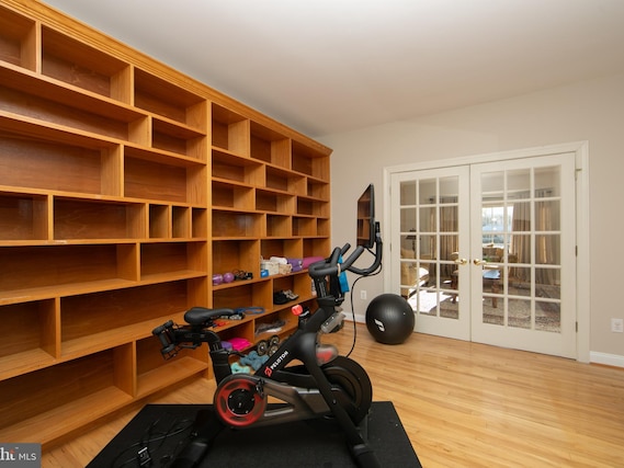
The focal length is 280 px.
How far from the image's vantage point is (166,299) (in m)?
2.31

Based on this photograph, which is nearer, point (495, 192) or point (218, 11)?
point (218, 11)

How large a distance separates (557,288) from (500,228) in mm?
749

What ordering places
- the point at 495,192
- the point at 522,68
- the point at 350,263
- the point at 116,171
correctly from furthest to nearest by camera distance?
the point at 495,192
the point at 522,68
the point at 116,171
the point at 350,263

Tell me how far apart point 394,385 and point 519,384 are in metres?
0.98

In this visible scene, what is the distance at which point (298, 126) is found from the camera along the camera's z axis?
365 centimetres

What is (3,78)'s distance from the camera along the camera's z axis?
4.86 ft

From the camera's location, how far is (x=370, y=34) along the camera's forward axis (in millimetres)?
1929

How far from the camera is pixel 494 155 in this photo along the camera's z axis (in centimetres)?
289

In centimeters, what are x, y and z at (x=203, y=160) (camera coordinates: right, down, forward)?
(-88, -60, 227)

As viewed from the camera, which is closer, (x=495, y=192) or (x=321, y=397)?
(x=321, y=397)

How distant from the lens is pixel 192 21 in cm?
181

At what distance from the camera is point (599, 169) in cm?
246

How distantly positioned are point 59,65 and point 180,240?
1.30 m

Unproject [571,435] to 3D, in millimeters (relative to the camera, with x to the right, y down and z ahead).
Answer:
(1522, 1180, 1607)

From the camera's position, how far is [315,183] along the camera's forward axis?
13.0ft

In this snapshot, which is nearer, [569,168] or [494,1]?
[494,1]

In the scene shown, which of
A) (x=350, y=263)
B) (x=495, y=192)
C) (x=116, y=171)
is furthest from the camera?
(x=495, y=192)

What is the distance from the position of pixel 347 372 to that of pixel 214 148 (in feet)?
6.44

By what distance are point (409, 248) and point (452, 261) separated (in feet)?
1.63

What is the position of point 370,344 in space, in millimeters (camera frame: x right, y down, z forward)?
(634, 1201, 3010)

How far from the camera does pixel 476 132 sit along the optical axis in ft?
9.77

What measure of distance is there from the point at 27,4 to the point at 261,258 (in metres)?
2.41
